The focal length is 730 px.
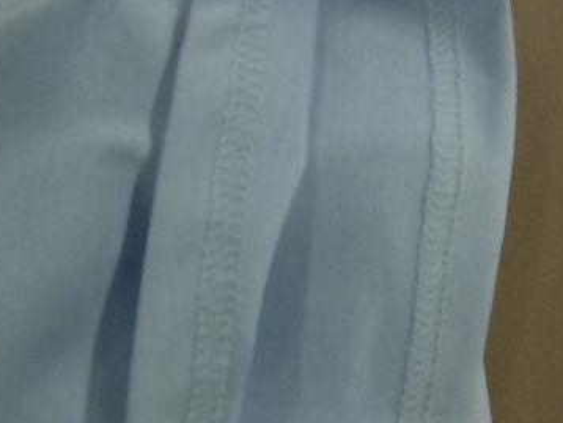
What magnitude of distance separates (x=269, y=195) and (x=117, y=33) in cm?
5.0

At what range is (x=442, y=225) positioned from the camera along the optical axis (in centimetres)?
17.4

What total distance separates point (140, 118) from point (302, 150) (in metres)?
0.038

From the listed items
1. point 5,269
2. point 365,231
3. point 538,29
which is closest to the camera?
point 5,269

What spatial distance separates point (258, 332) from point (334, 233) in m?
0.028

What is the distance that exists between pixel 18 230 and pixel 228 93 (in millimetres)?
54

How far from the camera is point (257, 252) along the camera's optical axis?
0.539 ft

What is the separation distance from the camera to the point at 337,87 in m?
0.171

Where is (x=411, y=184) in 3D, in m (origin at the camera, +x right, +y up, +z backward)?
(0.030, 0.006, -0.172)

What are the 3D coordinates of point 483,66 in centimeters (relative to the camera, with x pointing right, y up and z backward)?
(4.8, 3.5, -17.4)

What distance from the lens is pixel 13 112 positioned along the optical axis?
0.154 meters

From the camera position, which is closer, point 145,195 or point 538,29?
point 145,195

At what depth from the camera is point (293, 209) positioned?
0.167 metres

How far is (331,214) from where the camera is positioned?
170 millimetres

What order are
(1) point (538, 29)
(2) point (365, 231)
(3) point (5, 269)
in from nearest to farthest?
(3) point (5, 269)
(2) point (365, 231)
(1) point (538, 29)

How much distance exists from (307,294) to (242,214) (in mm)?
24

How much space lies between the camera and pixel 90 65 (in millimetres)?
159

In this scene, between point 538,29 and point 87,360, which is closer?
point 87,360

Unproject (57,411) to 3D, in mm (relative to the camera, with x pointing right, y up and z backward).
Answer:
(-47, -41, -152)

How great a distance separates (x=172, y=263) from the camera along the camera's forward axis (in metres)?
0.160

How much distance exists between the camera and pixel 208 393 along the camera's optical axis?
0.162 m
